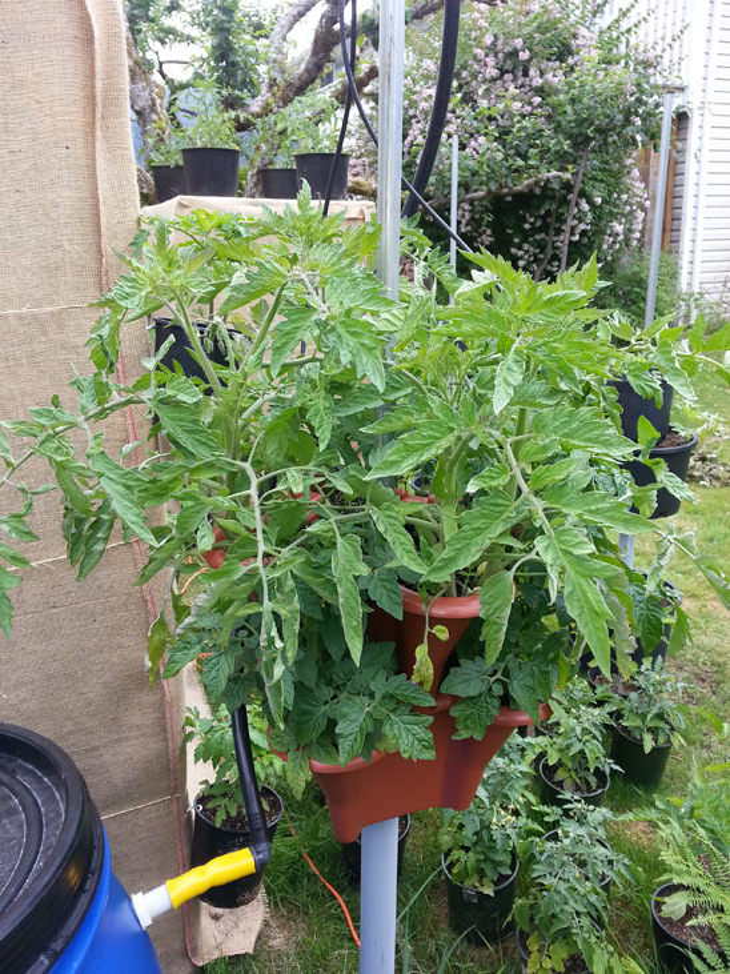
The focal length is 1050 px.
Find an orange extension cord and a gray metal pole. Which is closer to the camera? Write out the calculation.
Orange extension cord: at (325, 884), depth ≈ 227.5 cm
Gray metal pole: at (660, 207), depth ≈ 319.8 cm
Comparison: 227.5 < 319.8
Closer: orange extension cord
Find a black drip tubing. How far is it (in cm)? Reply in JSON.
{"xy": [251, 789], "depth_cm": 142.2}
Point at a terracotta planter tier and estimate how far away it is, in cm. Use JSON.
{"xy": [413, 778], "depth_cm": 135.0}
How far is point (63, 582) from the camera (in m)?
1.755
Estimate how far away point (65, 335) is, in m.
1.701
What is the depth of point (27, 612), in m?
1.736
